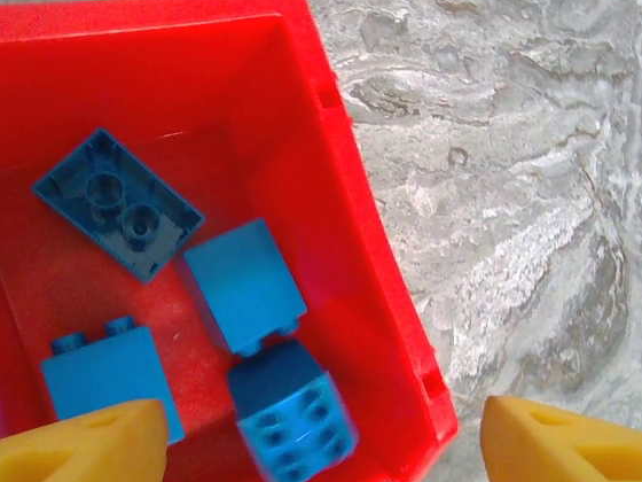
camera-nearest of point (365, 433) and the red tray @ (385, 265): red tray @ (385, 265)
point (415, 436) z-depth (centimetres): 13.7
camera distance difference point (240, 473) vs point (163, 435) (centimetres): 8.6
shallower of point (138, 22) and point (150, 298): point (138, 22)
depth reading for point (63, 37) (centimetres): 10.4
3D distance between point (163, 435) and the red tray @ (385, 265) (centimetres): 7.2
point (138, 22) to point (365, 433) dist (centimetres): 15.1
